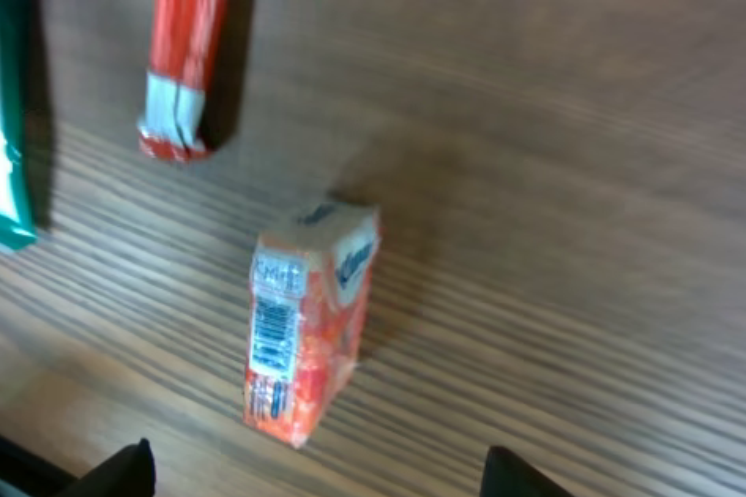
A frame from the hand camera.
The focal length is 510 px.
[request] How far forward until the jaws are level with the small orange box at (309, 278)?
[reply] roughly 0.063 m
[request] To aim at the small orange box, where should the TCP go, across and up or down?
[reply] 0.002 m left, then 0.011 m up
